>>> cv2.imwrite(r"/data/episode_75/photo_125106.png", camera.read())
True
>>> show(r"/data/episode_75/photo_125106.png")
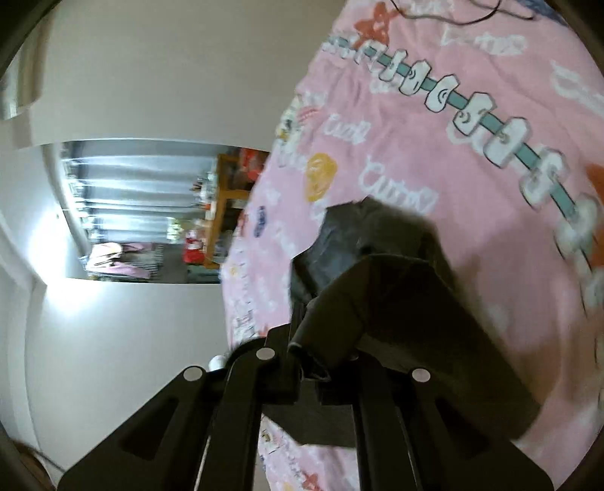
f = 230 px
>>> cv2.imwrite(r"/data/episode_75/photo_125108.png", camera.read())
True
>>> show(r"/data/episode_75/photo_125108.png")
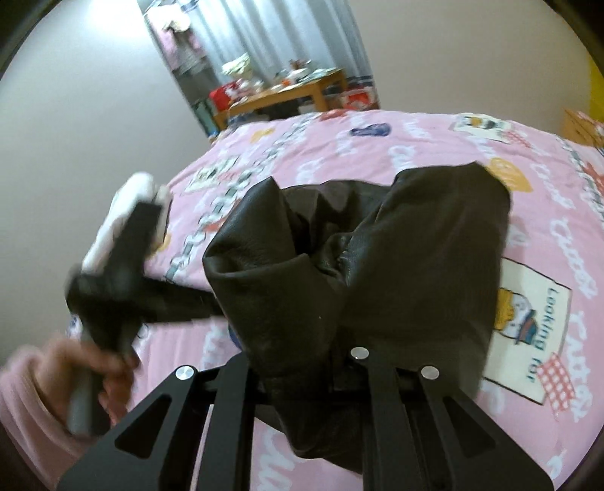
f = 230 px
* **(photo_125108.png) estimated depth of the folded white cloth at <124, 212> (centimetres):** 50.3
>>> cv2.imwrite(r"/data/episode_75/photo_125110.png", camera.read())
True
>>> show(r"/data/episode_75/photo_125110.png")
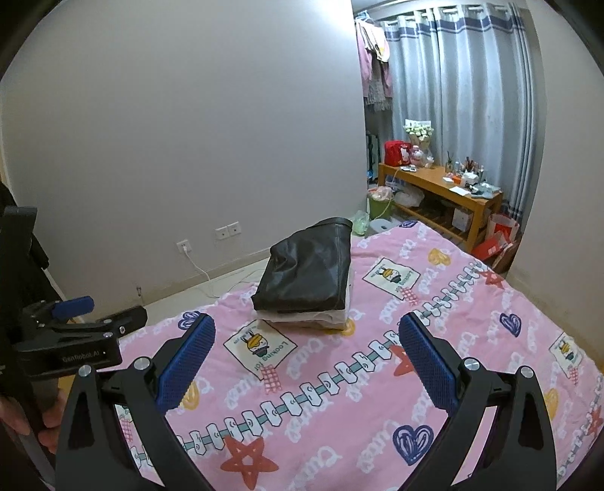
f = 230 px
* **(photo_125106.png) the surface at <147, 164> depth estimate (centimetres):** 172.2
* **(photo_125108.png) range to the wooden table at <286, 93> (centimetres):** 135.9
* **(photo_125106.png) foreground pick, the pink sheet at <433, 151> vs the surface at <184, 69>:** pink sheet at <433, 151>
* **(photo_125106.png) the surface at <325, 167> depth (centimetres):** 46.9
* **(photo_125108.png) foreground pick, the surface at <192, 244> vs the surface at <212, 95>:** surface at <192, 244>
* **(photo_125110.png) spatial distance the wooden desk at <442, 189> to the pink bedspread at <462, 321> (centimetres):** 119.7
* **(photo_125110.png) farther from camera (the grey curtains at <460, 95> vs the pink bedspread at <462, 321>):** grey curtains
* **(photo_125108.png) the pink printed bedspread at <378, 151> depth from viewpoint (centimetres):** 45.0
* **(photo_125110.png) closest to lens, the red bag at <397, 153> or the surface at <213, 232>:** surface at <213, 232>
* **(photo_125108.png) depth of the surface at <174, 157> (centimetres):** 154.8
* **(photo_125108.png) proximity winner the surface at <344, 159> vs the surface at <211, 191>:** surface at <344, 159>
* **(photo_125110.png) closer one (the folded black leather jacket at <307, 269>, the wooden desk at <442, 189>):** folded black leather jacket
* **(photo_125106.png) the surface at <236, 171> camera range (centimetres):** 182.0
